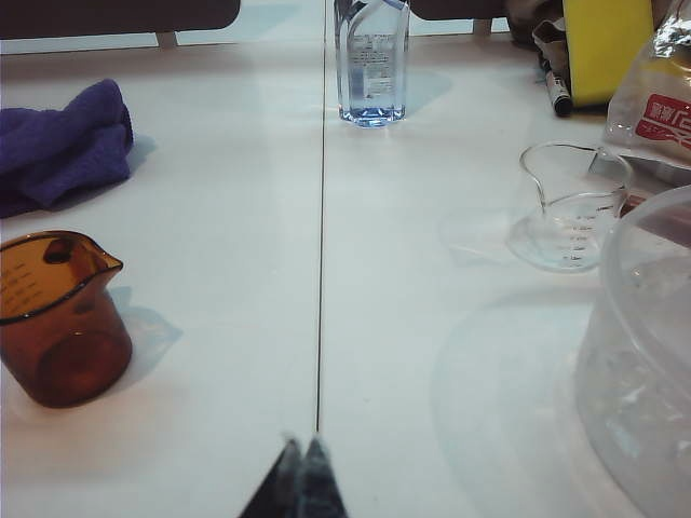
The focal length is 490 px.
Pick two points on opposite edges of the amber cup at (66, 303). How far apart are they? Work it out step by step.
True span ~ 8.2 cm
Endpoints: (66, 231), (66, 407)
Span in the image = 407 - 231 = 176 px
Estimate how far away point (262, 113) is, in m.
0.470
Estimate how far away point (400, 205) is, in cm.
34.5
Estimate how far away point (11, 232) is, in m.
0.335
